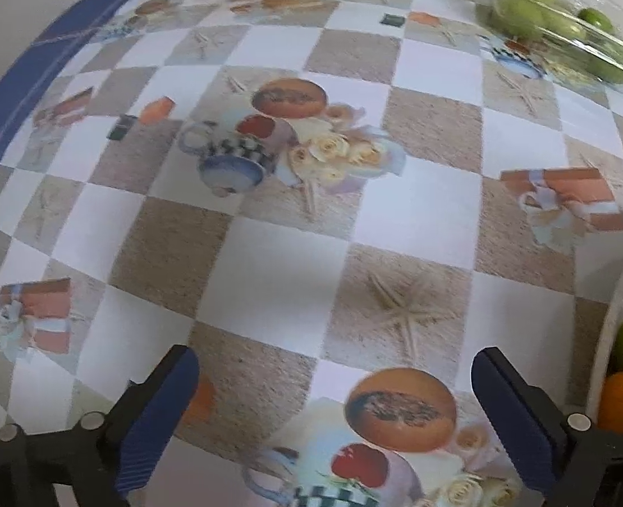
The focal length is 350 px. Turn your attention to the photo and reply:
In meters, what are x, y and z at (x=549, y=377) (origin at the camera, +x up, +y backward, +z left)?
(-0.065, -0.139, -0.122)

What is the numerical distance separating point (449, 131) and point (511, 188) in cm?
5.4

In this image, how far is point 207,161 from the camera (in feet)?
0.682

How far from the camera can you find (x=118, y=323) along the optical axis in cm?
17.3

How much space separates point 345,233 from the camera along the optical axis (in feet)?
0.592

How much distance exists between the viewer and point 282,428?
0.480 feet

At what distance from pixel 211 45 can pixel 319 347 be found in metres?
0.266

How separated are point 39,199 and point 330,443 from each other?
28.0 cm

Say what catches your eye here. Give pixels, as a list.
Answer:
- clear pack (568, 22)

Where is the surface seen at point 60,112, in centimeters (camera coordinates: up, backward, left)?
(14.0, -25.9, 25.6)

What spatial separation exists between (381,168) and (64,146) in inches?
10.56

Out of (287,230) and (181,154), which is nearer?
(287,230)

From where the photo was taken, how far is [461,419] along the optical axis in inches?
5.48

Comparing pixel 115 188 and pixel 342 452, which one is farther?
pixel 115 188

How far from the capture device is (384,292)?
16.7 centimetres

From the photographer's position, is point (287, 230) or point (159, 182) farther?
point (159, 182)

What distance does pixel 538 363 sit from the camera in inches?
5.63

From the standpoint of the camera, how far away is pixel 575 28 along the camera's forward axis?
185 millimetres
